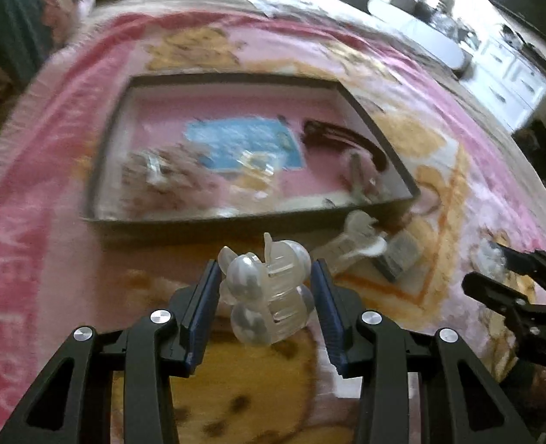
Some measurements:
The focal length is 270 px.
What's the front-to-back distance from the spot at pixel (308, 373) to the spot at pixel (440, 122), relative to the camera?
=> Approximately 286 mm
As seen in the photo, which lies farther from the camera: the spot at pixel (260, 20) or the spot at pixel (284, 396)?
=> The spot at pixel (260, 20)
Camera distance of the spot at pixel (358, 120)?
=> Approximately 323 mm
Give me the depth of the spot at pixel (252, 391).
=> Approximately 149 mm
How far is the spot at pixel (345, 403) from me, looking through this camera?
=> Approximately 152 mm
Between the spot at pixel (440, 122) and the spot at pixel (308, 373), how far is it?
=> Approximately 533 mm
